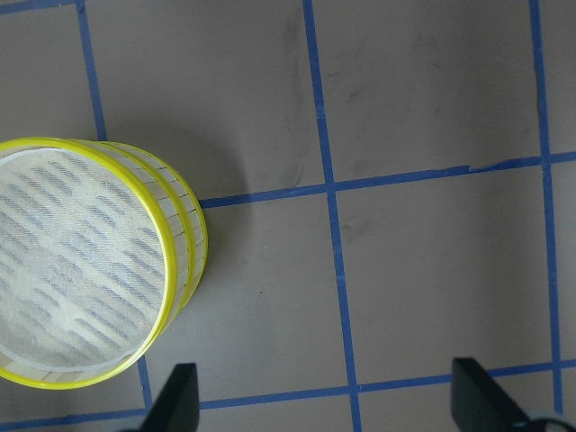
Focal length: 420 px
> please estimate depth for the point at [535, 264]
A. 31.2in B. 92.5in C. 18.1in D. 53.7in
C. 18.1in
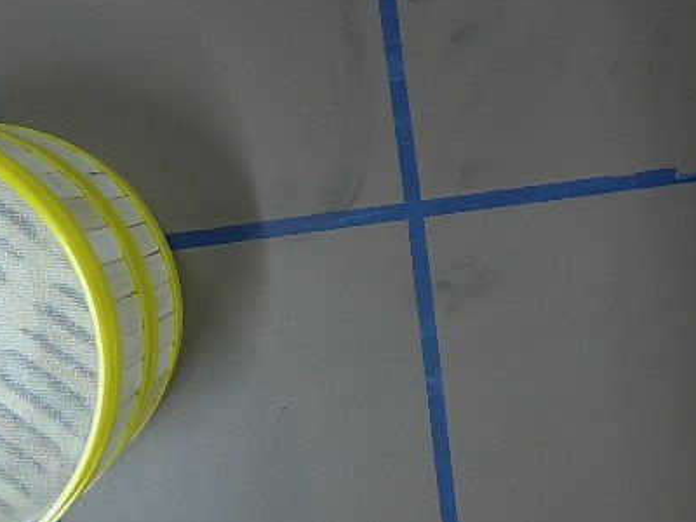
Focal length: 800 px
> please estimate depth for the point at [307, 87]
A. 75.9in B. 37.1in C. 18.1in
C. 18.1in
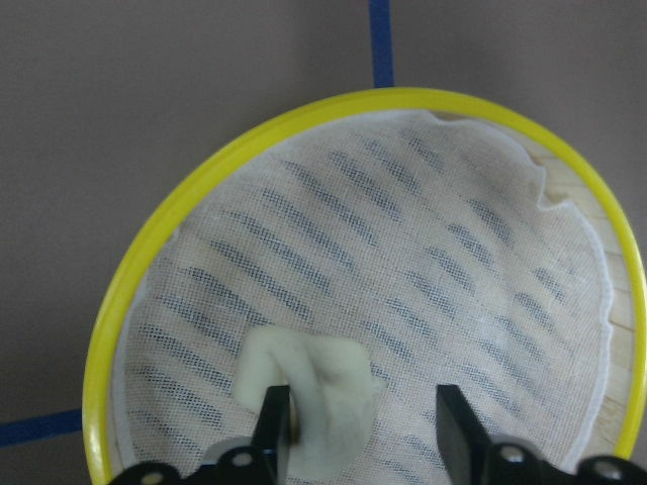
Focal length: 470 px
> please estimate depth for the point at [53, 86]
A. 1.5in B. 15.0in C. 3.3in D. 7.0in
D. 7.0in
